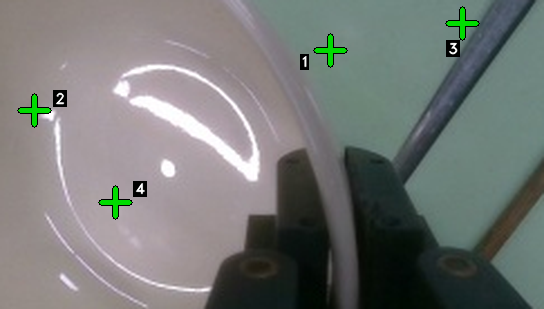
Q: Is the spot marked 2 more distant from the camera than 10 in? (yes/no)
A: No.
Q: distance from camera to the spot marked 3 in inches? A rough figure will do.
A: 6 in.
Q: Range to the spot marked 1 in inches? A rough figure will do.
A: 6 in.
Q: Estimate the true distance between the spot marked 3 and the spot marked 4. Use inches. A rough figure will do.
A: 5 in.
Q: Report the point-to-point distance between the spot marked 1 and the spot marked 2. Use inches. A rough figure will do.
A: 4 in.
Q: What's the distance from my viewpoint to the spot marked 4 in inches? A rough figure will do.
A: 7 in.
